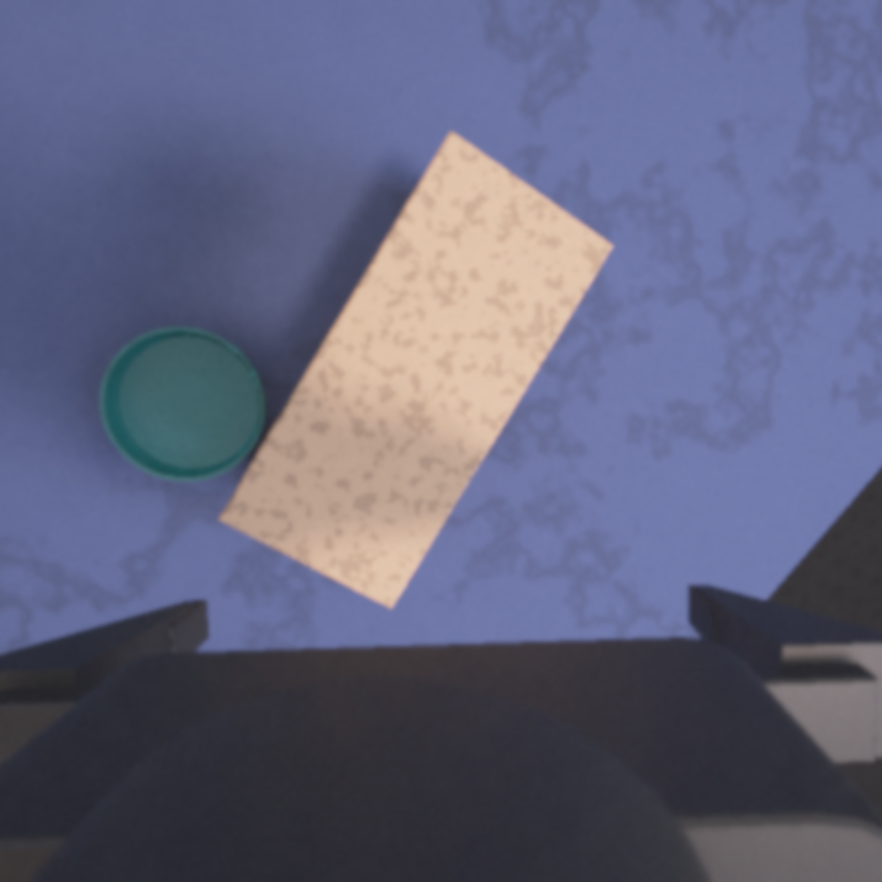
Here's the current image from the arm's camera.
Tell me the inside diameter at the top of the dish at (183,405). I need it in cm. around 5.4 cm
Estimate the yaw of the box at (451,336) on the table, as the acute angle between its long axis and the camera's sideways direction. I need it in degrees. around 59 degrees
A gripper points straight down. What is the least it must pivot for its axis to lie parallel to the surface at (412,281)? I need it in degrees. around 90 degrees
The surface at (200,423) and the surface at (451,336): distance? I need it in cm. around 11.9 cm
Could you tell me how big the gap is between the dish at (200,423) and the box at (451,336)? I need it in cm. around 0.6 cm
